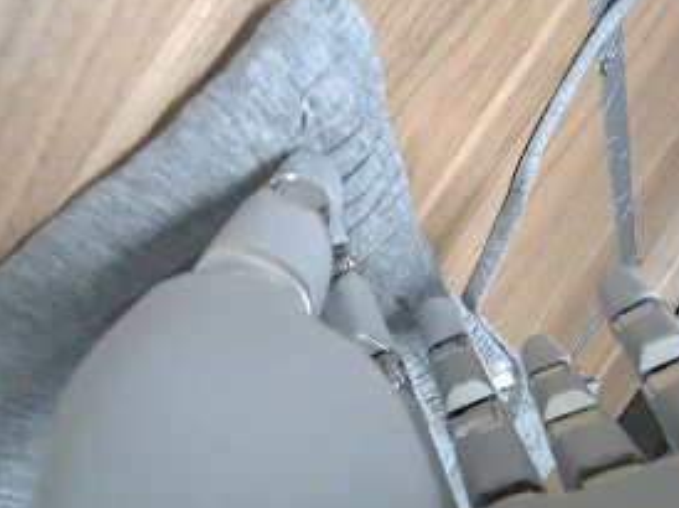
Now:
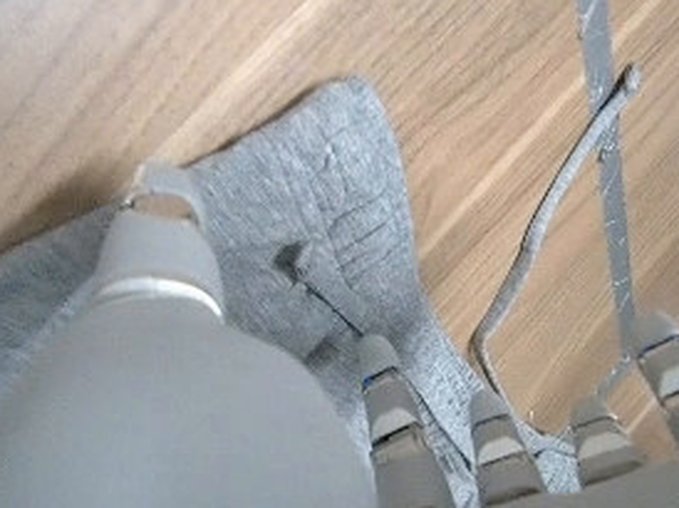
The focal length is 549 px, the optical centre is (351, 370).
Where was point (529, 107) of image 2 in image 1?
[521, 30]
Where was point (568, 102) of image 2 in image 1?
[567, 12]
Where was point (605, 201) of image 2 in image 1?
[607, 117]
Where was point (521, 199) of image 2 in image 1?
[516, 141]
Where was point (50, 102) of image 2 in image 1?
out of view
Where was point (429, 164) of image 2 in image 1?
[409, 131]
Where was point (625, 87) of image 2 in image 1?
out of view
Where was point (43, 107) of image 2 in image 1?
out of view
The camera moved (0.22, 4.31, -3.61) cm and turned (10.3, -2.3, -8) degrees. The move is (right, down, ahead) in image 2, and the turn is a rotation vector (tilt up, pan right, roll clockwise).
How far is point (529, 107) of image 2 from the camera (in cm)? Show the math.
Match in image 1: (521, 30)
Lens distortion: small, but non-square pixels can throw off triangulation
Estimated depth ≈ 24.7 cm
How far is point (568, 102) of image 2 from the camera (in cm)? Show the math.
Match in image 1: (567, 12)
Lens distortion: small, but non-square pixels can throw off triangulation
Estimated depth ≈ 26.0 cm
